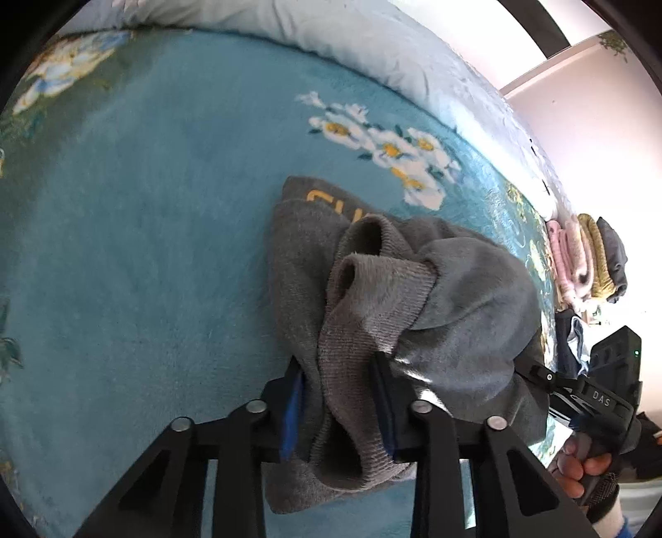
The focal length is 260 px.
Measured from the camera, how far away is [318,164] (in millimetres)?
200

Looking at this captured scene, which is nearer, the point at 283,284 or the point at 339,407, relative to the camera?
the point at 339,407

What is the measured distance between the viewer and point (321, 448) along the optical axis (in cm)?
10.2

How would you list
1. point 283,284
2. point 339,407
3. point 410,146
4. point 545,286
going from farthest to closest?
1. point 545,286
2. point 410,146
3. point 283,284
4. point 339,407

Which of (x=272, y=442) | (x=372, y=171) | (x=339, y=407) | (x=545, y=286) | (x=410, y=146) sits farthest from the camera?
(x=545, y=286)

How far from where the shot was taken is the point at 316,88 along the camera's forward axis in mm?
229

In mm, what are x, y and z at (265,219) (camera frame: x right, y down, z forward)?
(-48, -48, 167)

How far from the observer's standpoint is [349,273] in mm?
115

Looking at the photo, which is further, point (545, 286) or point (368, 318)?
point (545, 286)

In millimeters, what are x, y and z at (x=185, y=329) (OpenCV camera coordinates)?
(-86, 23, 128)

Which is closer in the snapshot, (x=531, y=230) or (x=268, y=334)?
(x=268, y=334)

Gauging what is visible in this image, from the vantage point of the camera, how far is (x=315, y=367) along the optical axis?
106mm

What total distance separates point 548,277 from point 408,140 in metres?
0.445

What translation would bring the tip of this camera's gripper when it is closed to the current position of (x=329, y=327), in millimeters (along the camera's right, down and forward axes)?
(-2, -18, -22)

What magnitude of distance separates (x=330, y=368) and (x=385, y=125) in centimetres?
29.1

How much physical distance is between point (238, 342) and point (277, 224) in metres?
0.073

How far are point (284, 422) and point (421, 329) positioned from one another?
8.2 centimetres

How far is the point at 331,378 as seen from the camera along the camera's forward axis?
0.343ft

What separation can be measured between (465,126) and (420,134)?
4.90 inches

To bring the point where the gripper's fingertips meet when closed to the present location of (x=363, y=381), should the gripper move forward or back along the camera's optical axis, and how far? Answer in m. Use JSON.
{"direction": "back", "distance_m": 0.024}

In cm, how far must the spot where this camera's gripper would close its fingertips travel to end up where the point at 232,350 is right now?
6.0

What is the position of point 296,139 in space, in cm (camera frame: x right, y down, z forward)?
(-3.5, -13.2, 19.7)

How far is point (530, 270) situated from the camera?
0.371 metres

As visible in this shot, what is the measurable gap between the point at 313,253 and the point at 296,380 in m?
0.068

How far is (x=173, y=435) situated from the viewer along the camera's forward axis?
0.057 m

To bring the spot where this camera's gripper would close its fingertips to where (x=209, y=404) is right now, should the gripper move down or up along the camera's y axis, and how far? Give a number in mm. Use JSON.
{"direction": "down", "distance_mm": 32}

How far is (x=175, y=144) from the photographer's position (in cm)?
14.6
